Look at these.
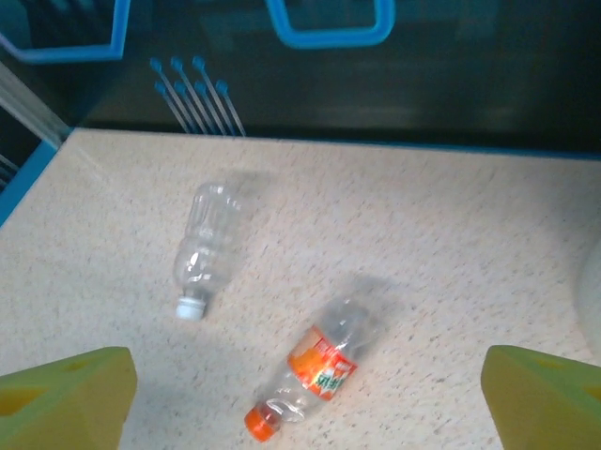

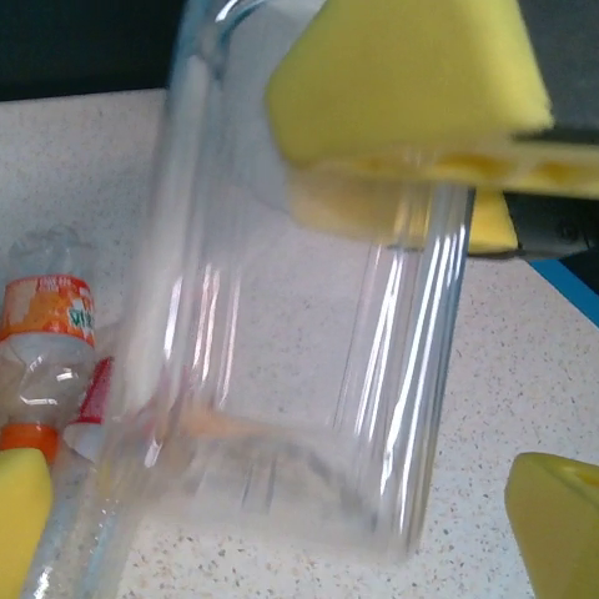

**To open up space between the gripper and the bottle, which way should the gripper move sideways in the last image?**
Right

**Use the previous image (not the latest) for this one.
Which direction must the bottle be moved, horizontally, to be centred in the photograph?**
Right

